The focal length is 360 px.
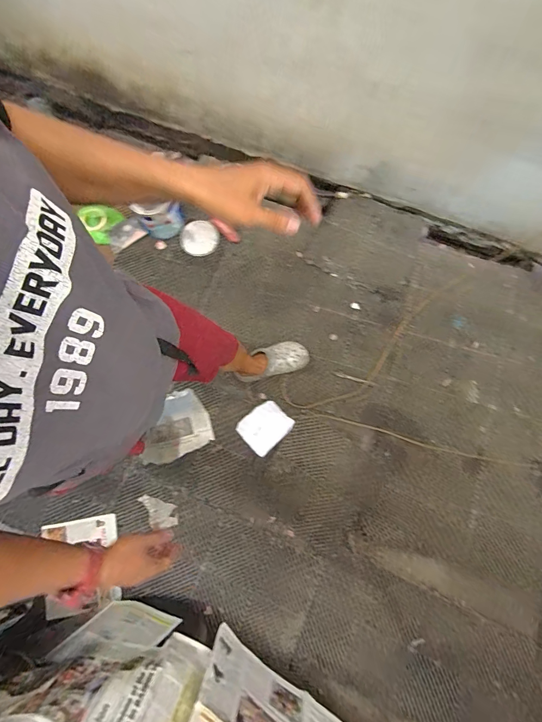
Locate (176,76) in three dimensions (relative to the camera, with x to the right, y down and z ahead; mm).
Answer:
(-354, -1057, 1301)

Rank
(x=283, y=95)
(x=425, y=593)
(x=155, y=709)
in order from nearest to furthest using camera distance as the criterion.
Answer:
(x=155, y=709) → (x=283, y=95) → (x=425, y=593)

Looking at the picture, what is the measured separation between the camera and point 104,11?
1.144 metres

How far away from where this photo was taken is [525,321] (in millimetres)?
1476

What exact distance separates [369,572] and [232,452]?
658 mm

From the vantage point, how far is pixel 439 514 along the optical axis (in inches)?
53.58

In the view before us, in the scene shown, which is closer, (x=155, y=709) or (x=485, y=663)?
(x=155, y=709)

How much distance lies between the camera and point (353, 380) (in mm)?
1448

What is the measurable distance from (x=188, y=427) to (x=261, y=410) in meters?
0.289

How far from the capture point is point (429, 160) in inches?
50.70

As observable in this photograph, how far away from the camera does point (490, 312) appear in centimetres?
150.0

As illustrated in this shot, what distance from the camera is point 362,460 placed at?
1388mm

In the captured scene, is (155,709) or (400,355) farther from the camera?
(400,355)

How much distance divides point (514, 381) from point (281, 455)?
3.168 ft

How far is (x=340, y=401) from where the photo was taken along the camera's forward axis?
1.440 metres

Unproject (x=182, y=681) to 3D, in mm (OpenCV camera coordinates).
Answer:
(-212, 764, 884)

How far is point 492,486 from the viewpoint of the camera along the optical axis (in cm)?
138.8

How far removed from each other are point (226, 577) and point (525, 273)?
169.7 centimetres

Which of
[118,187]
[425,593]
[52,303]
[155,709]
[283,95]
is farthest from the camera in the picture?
[425,593]

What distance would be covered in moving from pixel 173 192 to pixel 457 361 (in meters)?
1.382

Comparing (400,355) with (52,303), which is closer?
(52,303)

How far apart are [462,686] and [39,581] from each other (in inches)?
58.03

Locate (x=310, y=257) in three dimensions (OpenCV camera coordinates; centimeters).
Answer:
(16.3, -43.3, 149.7)
